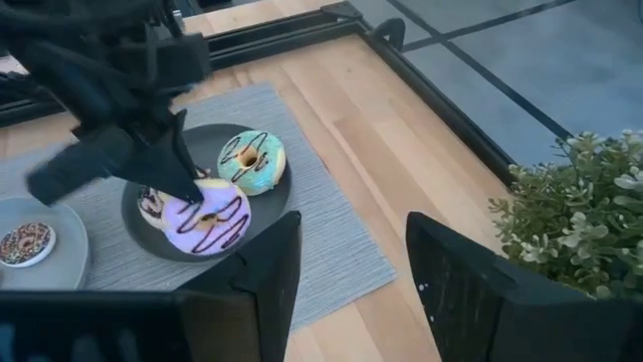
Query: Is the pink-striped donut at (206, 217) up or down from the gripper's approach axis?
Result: Down
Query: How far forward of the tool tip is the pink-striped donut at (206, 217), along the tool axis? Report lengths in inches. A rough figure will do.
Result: 7 inches
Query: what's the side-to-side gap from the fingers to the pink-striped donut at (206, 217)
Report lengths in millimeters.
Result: Left 124 millimeters
